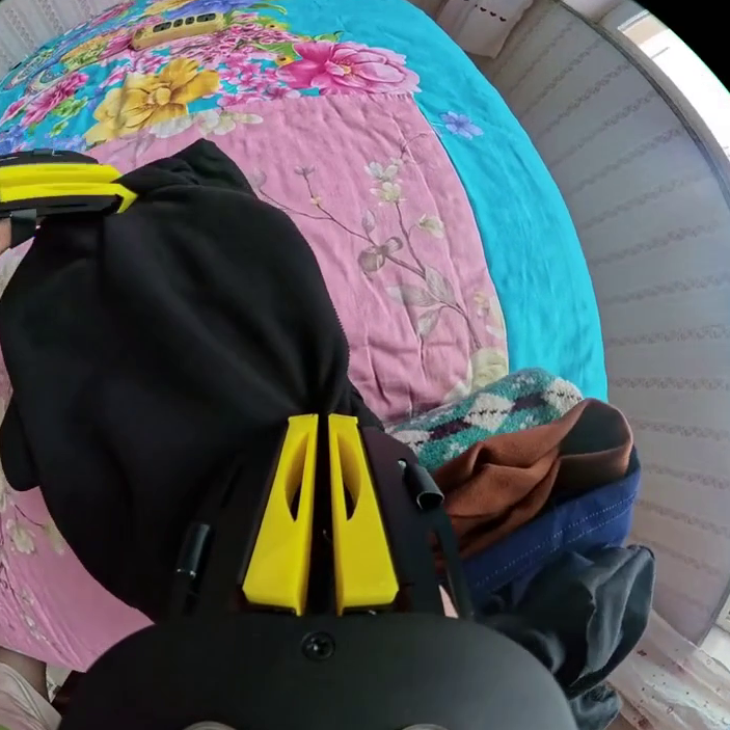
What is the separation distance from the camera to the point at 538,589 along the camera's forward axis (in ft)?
0.271

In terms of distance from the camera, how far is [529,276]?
0.970 feet

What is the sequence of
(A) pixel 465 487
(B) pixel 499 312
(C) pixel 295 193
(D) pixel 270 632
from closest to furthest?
1. (D) pixel 270 632
2. (A) pixel 465 487
3. (C) pixel 295 193
4. (B) pixel 499 312

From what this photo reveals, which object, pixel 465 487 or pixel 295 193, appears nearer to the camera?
pixel 465 487

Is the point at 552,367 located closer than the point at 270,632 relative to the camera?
No

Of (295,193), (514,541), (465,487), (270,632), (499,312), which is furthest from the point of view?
(499,312)

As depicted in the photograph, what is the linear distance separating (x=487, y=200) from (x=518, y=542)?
0.331 m

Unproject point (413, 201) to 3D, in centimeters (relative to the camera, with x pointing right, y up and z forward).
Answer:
(5.1, 16.1, 26.8)

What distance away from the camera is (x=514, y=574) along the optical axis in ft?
0.271

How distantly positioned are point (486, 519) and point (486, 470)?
21 millimetres

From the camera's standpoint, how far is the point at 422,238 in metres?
0.265

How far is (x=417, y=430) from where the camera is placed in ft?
0.562

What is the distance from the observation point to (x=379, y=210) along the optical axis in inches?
10.14

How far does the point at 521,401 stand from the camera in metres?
0.174

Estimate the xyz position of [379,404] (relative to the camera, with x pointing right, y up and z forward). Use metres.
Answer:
(0.013, -0.033, 0.246)

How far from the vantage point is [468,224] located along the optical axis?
0.924ft

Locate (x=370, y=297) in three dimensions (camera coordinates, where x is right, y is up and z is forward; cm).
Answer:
(0.5, 5.7, 24.7)

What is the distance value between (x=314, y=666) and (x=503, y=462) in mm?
109

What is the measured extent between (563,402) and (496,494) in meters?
0.099

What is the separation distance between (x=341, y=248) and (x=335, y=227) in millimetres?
21

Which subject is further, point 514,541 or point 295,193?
point 295,193

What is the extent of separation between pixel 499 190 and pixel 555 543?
0.353 meters

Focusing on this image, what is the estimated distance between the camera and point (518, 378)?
0.182 metres
